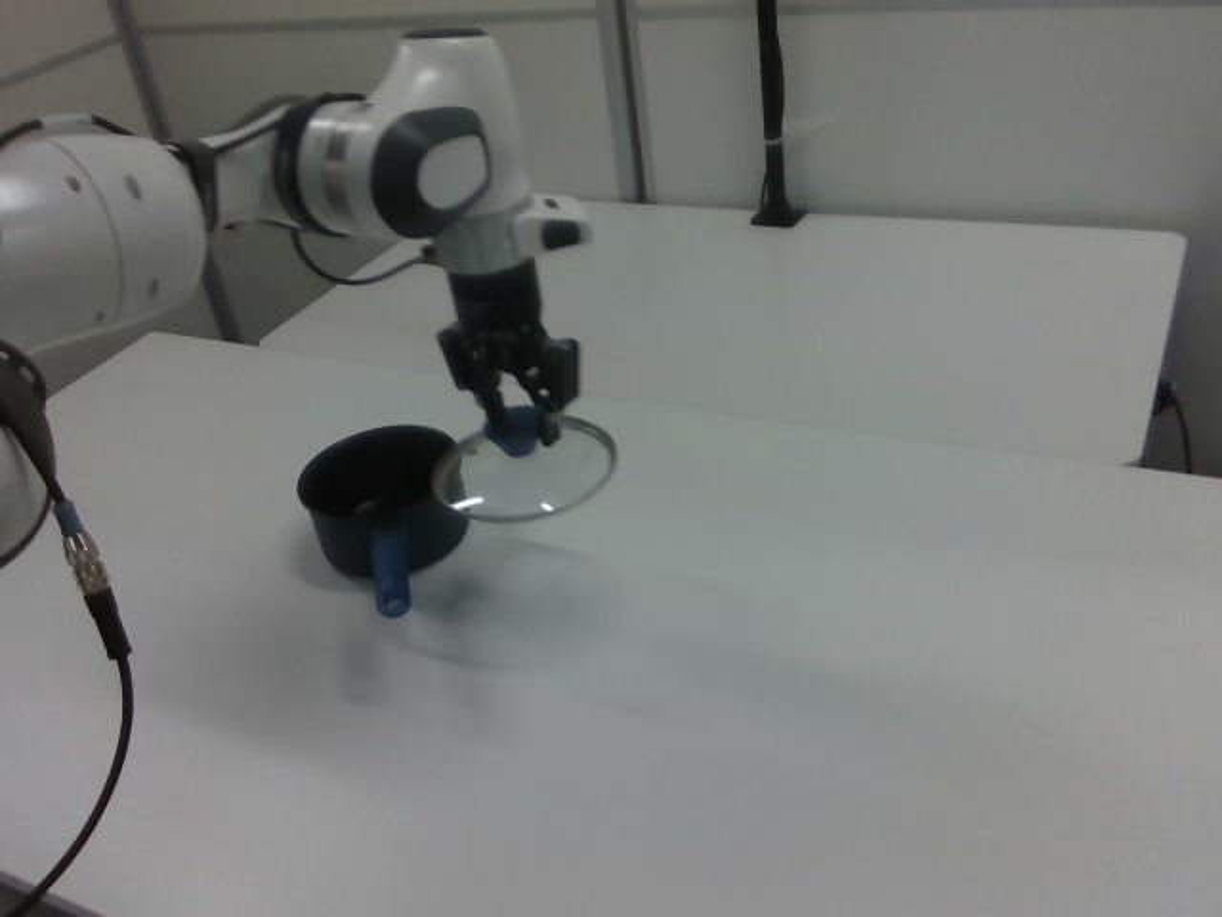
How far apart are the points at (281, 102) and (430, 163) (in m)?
0.15
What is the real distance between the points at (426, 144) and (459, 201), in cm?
5.0
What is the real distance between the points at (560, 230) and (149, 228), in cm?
36.9
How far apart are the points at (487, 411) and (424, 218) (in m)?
0.26
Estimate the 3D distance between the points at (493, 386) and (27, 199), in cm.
50.1
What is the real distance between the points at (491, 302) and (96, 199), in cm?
37.3
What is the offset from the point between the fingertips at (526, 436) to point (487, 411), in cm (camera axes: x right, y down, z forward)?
-3.4, -2.2, -0.5
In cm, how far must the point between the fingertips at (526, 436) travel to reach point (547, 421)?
4.4
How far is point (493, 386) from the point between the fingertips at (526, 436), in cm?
5.4
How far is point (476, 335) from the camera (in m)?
1.00
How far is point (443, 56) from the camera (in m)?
0.84
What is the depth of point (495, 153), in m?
0.88
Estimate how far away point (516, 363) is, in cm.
98.5
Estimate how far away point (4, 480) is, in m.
0.54
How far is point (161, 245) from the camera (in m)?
0.64
